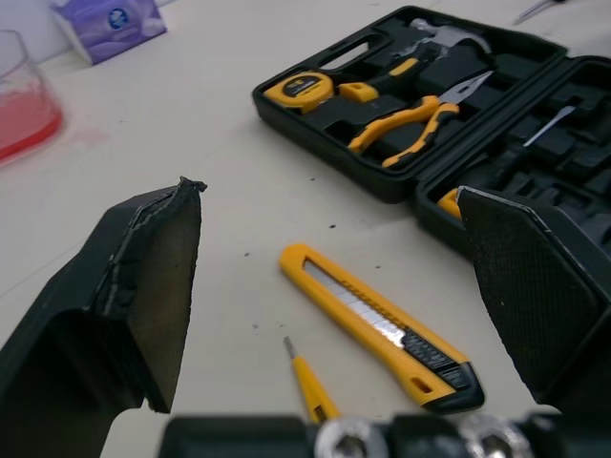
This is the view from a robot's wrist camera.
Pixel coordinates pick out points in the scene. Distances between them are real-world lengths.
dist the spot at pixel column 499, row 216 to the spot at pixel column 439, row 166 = 19 cm
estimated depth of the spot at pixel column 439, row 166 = 26 cm
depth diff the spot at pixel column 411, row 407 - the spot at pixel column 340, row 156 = -10 cm
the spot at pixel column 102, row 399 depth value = 6 cm
